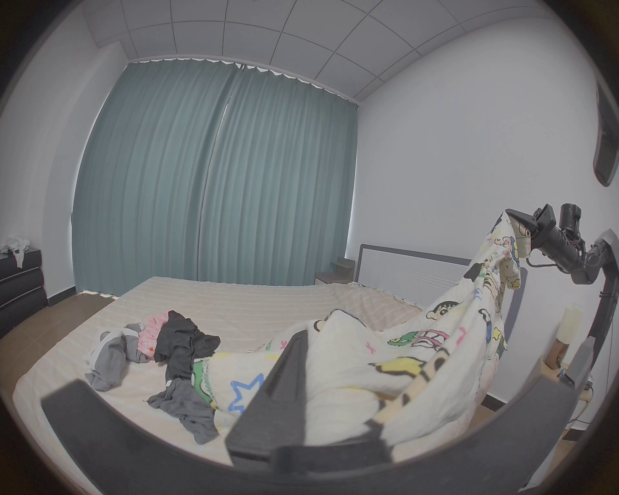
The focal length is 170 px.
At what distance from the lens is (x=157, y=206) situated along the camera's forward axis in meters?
1.243

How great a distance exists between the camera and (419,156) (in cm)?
114.3

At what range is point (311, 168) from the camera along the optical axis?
1.806 meters

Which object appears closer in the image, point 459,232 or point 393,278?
point 459,232

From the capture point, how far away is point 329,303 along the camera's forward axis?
3.840 feet

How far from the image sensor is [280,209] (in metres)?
1.741

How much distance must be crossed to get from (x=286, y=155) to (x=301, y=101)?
0.801 m

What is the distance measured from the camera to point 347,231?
206.5 centimetres

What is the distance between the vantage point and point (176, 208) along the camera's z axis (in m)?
1.322

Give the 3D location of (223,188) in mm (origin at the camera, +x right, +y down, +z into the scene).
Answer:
(-836, -576, 1471)

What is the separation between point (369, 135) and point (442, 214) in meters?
1.391

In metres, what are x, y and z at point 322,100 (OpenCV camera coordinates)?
(0.179, -1.938, 1.742)

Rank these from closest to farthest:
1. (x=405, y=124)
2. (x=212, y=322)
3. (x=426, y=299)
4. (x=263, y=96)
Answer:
(x=212, y=322) → (x=426, y=299) → (x=405, y=124) → (x=263, y=96)

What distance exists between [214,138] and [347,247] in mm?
1927

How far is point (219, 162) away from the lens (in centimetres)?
141.8

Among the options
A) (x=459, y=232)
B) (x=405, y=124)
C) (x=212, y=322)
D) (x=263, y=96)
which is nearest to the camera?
(x=212, y=322)

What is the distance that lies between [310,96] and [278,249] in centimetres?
198.1

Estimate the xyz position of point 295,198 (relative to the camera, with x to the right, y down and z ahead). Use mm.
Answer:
(-151, -534, 1786)

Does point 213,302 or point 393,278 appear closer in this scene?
point 213,302

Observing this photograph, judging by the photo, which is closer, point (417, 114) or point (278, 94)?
point (417, 114)

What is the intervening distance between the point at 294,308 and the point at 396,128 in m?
1.910

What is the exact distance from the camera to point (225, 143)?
1407 mm

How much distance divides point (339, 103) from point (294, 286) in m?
2.434
